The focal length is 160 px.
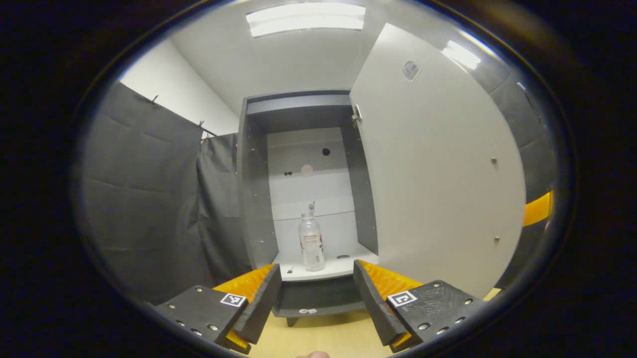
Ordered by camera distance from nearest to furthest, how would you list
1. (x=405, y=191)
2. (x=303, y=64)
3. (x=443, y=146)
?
1. (x=443, y=146)
2. (x=405, y=191)
3. (x=303, y=64)

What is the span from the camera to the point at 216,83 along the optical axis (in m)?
1.642

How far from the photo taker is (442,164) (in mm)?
179

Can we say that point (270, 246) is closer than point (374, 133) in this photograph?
No

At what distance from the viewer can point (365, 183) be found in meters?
0.531

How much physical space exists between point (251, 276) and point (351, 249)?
0.563m

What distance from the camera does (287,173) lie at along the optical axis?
2.419 feet

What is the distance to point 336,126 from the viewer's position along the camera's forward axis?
774 millimetres

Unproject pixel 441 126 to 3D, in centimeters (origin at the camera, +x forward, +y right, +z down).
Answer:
(16.3, 17.7, -8.9)

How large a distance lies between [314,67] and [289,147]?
77.03 inches

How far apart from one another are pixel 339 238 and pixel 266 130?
0.677 metres

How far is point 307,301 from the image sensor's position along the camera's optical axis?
0.454 meters

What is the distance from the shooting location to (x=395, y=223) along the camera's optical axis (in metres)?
0.327

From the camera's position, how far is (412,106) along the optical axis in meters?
0.213

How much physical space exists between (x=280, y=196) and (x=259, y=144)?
281mm

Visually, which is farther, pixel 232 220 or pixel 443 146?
pixel 232 220

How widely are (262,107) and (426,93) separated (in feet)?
1.647

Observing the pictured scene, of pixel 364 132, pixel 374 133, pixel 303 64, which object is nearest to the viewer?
pixel 374 133

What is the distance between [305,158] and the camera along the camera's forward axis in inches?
29.74

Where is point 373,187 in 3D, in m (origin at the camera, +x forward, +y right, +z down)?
(0.423, 0.159, 0.022)

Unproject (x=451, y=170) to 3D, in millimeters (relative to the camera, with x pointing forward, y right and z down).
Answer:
(161, 185, -17)

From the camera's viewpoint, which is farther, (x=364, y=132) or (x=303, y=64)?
(x=303, y=64)

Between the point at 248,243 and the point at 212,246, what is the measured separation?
870 millimetres
